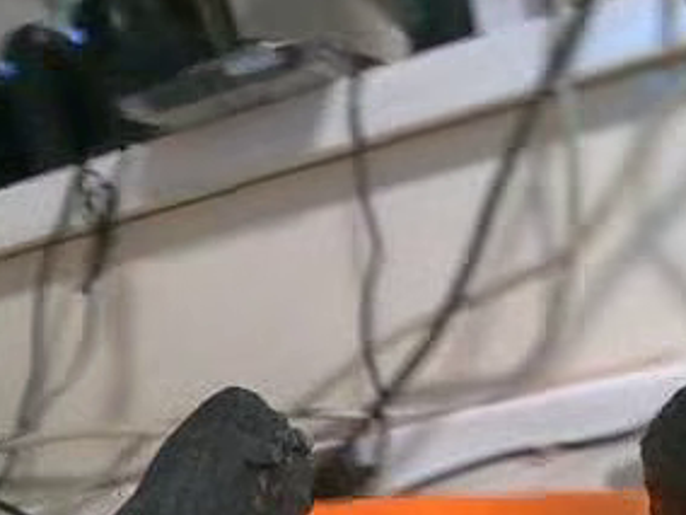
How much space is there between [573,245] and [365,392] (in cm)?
14.7

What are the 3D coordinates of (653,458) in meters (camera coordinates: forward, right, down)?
(0.103, 0.034, 0.022)

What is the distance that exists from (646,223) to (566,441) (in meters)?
0.130

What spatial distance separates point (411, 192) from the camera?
1.856ft

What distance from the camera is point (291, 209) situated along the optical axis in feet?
1.940

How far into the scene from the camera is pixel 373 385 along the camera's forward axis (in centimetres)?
56.5

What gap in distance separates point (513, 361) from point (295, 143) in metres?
0.177

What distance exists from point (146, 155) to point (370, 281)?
15.2cm

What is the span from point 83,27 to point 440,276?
0.959ft

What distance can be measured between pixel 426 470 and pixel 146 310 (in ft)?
0.672

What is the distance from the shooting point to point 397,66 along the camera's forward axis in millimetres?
542

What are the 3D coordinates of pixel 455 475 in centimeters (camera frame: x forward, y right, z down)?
(54.7, 6.6, 12.5)

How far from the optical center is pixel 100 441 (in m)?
0.626

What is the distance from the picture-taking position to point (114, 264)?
0.633 m

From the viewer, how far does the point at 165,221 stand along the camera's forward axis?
2.026ft

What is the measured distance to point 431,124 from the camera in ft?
1.801

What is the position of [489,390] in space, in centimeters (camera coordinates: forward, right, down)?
(56.9, 8.8, 7.9)

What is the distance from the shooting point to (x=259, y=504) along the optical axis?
0.082 metres
